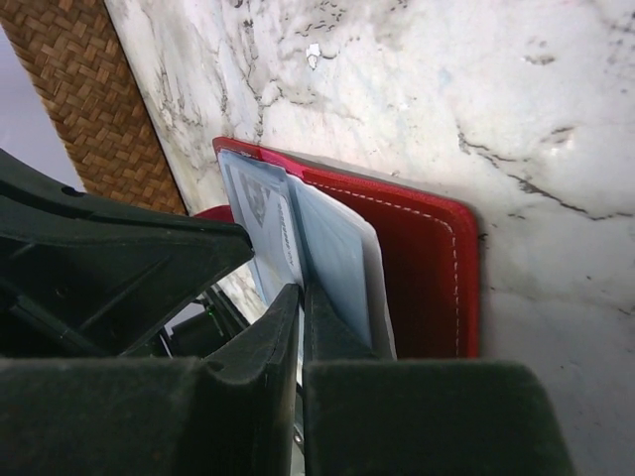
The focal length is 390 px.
What's the camera's distance to pixel <224, 27>? No need to be exact.
About 14 cm.
Straight-line distance, pixel <157, 112> to pixel <274, 322>? No need to be exact.
I get 29 cm.
In this photo, does pixel <157, 339> lie less than 60 cm from the point the shot was taken from? Return a boolean.
true
